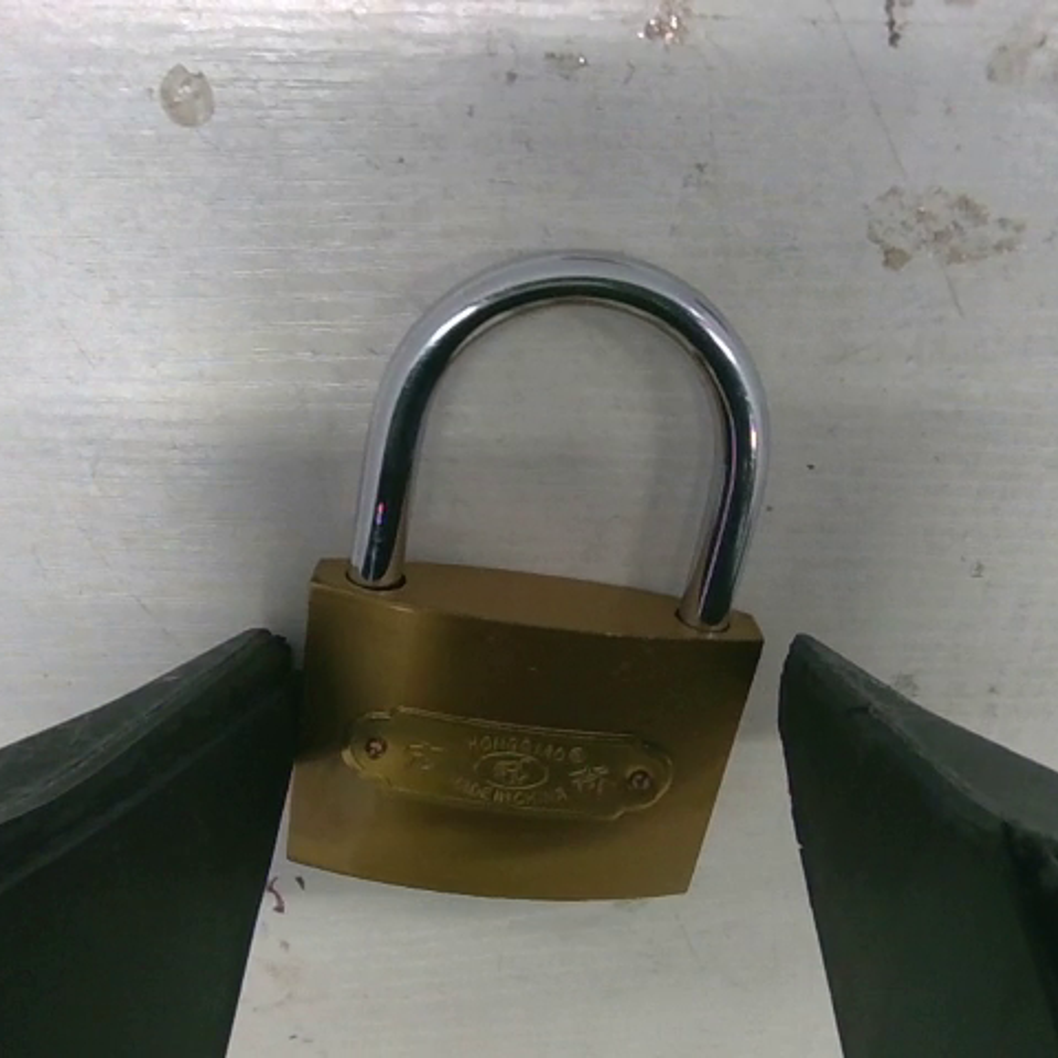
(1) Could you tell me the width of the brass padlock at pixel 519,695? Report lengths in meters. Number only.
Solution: 0.056
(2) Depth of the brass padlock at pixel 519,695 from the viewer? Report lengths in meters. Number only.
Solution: 0.137
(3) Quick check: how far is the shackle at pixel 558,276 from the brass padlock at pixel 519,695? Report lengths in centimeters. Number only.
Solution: 5.9
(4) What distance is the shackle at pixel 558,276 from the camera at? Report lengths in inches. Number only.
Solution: 5.1
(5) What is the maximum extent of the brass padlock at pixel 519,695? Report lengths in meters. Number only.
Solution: 0.098
